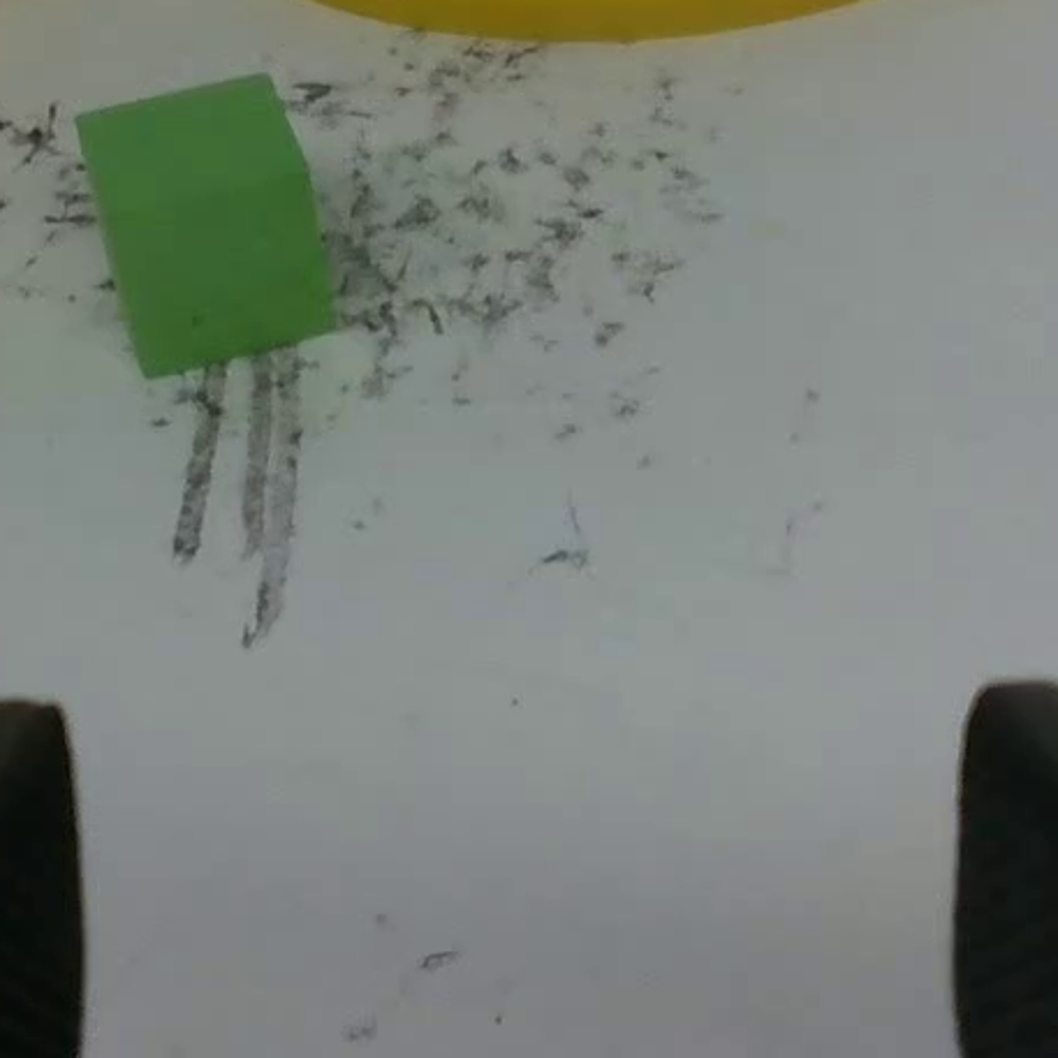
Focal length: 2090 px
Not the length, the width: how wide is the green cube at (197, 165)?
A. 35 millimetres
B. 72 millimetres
A. 35 millimetres
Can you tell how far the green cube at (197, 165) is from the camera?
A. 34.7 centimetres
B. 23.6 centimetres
A. 34.7 centimetres
